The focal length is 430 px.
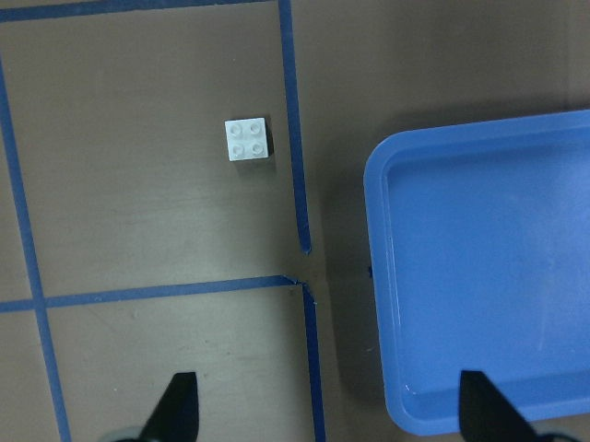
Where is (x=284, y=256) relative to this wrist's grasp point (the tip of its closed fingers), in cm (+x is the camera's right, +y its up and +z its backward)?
(-2.4, 2.8, -20.4)

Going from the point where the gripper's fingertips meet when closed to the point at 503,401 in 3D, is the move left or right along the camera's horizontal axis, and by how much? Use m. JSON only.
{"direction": "right", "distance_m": 0.047}

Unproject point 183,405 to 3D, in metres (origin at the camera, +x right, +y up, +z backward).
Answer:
(-0.034, -0.055, -0.127)

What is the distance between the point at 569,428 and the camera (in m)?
0.396

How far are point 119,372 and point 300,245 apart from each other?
19.6 centimetres

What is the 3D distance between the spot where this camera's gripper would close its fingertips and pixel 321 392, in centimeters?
24.4

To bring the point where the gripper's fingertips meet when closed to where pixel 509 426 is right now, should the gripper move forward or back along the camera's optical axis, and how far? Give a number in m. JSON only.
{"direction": "back", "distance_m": 0.049}

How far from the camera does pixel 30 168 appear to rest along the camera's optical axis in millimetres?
347

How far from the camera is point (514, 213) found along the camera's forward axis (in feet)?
1.183

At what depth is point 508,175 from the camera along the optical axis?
0.355m

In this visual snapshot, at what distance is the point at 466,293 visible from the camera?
1.218 ft

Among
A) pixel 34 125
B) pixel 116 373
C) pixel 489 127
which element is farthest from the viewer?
pixel 116 373

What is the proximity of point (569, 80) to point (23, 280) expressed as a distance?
48.4 centimetres

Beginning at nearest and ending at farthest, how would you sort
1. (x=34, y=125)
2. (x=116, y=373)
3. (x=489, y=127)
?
(x=489, y=127)
(x=34, y=125)
(x=116, y=373)

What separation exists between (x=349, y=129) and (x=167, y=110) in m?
0.148

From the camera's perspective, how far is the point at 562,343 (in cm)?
38.0

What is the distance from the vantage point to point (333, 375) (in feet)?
1.252

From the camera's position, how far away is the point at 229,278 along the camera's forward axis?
366mm

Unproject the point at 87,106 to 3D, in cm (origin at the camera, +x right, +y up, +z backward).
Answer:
(-17.0, 9.2, -34.1)

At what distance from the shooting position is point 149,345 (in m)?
0.373

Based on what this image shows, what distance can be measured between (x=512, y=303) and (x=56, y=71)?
16.76 inches

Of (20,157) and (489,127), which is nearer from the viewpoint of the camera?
(489,127)

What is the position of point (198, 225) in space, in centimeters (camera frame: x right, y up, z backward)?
(-8.4, -0.4, -35.8)

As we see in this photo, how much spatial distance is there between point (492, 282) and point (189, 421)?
31.1 cm

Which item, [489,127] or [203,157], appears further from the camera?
[203,157]

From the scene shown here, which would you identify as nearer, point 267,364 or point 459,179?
point 459,179

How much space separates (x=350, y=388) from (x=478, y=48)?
308 millimetres
